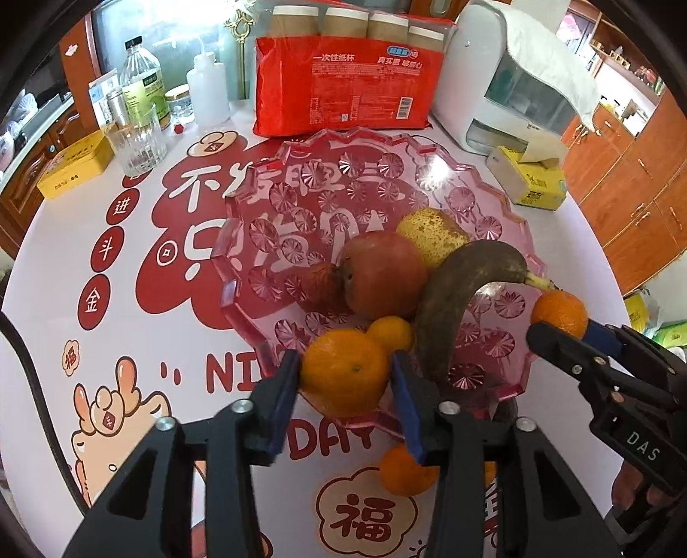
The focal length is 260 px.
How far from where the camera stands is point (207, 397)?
6.92 inches

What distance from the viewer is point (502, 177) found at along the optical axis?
1.125ft

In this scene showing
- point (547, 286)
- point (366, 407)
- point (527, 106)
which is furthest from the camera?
point (527, 106)

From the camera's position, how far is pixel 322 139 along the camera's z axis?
224 millimetres

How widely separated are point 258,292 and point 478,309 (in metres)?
0.18

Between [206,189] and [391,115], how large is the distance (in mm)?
288

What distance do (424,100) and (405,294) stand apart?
0.35 m

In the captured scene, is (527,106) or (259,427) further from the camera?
(527,106)

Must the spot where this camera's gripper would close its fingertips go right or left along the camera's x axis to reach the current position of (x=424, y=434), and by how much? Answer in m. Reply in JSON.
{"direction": "right", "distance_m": 0.025}

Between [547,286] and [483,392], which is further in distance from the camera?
[547,286]

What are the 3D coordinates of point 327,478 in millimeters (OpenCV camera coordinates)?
(-11, 141, 163)

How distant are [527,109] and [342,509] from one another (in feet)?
1.91

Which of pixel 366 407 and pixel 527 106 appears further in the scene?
pixel 527 106

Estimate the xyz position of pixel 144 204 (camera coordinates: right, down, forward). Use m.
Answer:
(-0.246, -0.109, 0.247)

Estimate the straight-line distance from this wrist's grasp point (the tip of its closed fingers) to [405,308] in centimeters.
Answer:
7.0

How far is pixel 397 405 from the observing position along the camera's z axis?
0.10 metres

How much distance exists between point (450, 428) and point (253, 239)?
17.0cm

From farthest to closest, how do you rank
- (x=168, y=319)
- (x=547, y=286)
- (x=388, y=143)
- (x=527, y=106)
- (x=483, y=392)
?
1. (x=527, y=106)
2. (x=388, y=143)
3. (x=168, y=319)
4. (x=547, y=286)
5. (x=483, y=392)

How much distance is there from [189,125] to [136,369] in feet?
1.27

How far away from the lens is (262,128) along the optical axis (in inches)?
11.97

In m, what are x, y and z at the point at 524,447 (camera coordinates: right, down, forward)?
(0.052, 0.045, 0.052)

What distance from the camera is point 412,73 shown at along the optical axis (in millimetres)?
273

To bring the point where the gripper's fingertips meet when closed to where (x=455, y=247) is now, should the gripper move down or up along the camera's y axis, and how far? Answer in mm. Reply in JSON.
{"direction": "up", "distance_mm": 70}

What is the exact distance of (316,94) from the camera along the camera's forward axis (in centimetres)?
26.8

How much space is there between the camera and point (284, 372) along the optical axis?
9.8 centimetres

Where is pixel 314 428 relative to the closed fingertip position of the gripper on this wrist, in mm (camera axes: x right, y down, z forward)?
(-20, 68, 49)

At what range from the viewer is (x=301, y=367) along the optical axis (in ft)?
0.34
